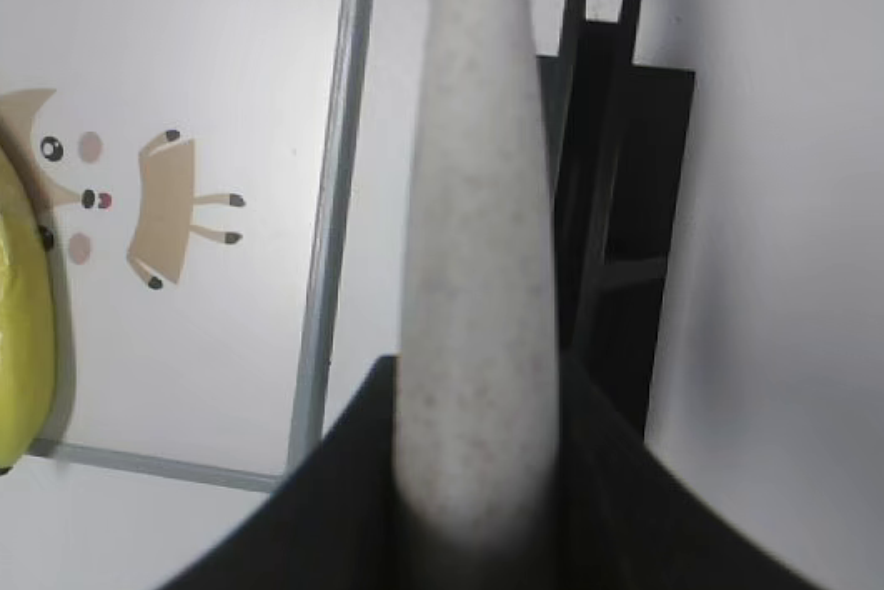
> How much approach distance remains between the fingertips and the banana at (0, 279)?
Looks like 196 mm.
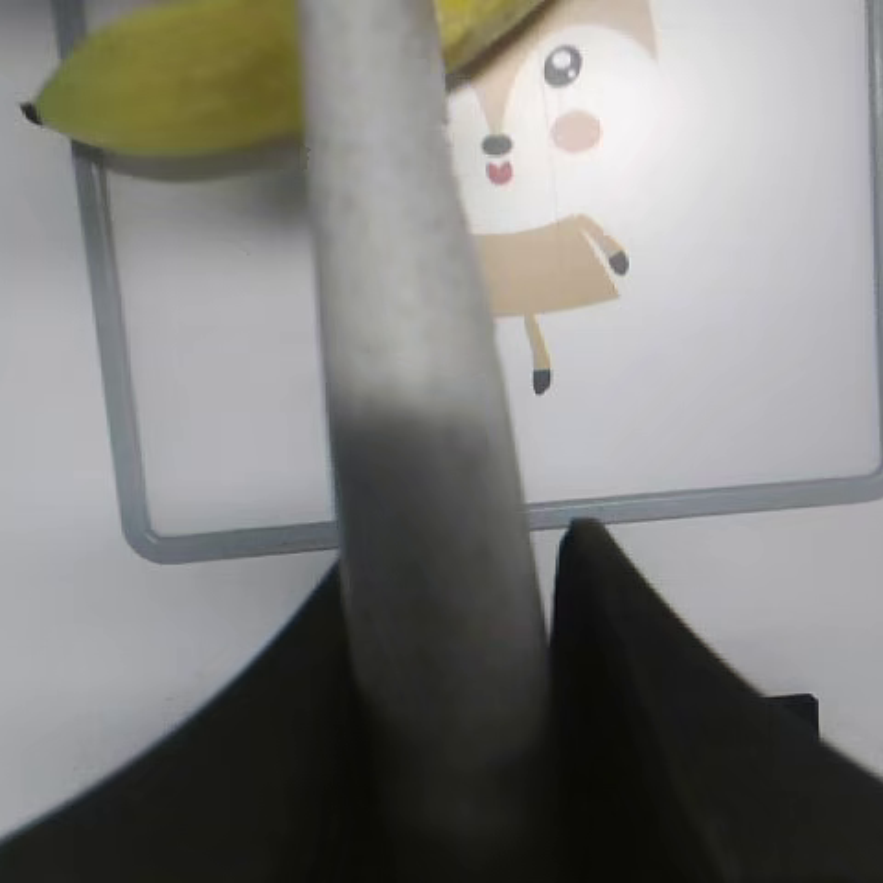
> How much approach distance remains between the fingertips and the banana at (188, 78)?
Looks like 130 mm.
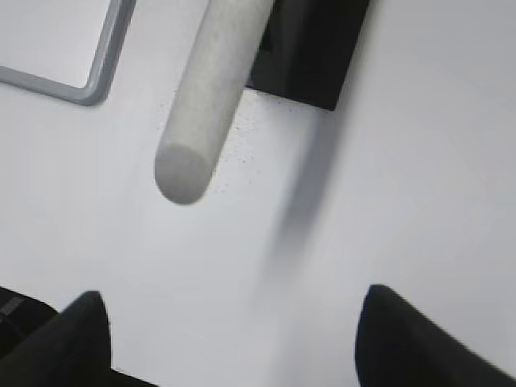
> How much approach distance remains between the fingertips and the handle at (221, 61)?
Looks like 53 mm.
